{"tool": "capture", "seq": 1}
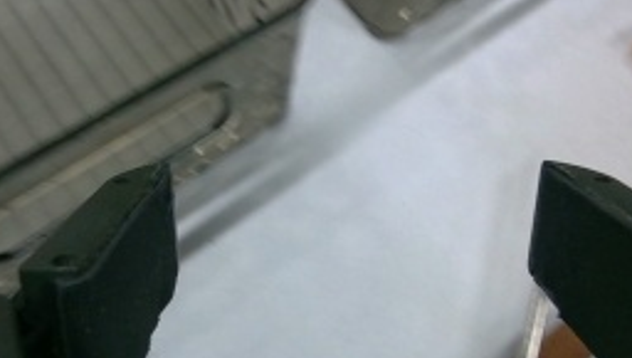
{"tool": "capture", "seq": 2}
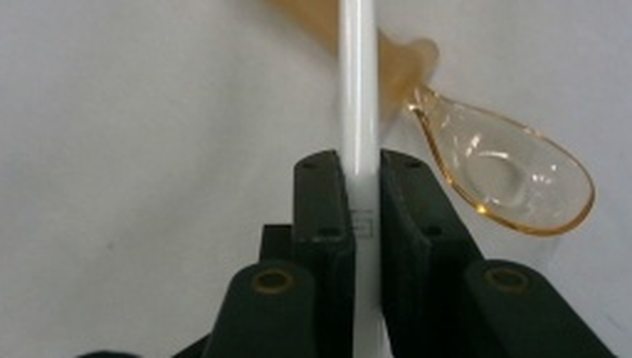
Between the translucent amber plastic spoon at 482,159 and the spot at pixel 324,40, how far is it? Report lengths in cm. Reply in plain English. About 5.2 centimetres apart.
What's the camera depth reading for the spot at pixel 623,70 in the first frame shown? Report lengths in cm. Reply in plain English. Depth: 24.5 centimetres.
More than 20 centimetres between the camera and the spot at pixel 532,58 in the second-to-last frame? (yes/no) yes
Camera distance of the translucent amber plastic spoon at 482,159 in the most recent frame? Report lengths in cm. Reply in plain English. It's 14.2 centimetres away.
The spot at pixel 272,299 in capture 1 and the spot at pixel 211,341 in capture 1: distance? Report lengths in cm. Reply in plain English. Roughly 2.6 centimetres.
